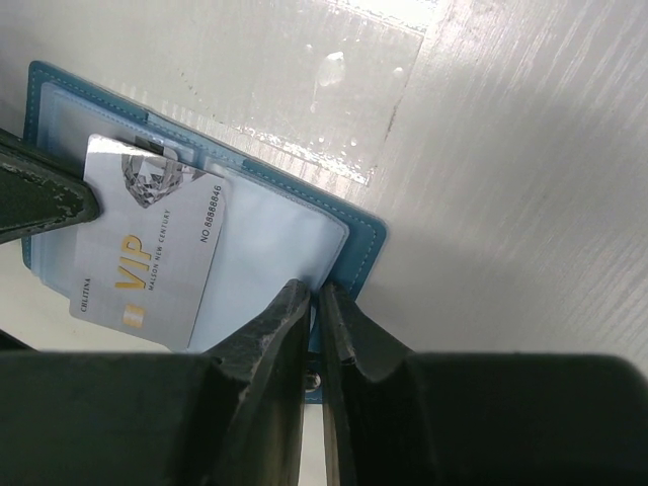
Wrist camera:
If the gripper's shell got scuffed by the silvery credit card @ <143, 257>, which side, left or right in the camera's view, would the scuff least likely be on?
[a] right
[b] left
[a] right
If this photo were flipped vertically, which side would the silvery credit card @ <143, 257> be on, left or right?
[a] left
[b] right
[a] left
